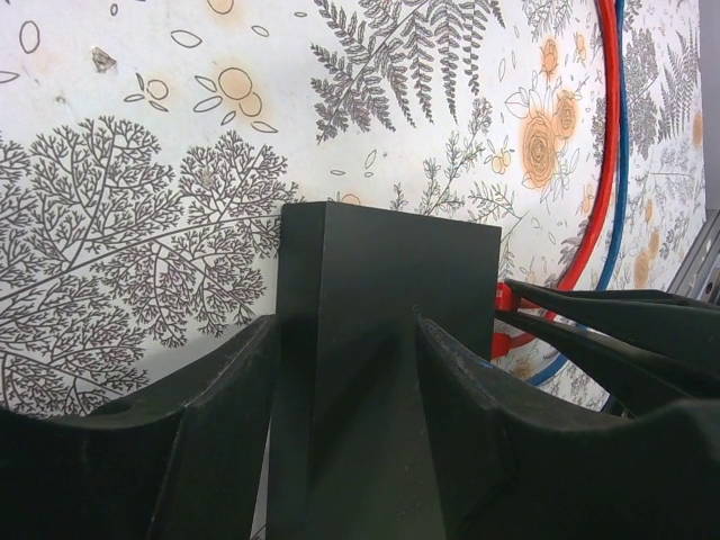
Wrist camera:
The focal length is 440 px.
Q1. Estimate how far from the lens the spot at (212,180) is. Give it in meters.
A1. It's roughly 0.135 meters from the lens.

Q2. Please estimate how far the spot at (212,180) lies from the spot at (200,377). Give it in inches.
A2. It's about 2.7 inches.

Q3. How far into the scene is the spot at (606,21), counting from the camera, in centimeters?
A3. That's 30.4 centimeters.

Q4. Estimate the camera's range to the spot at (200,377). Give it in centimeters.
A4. Somewhere near 9.2 centimeters.

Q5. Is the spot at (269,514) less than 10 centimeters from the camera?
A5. no

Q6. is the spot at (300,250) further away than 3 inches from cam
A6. yes

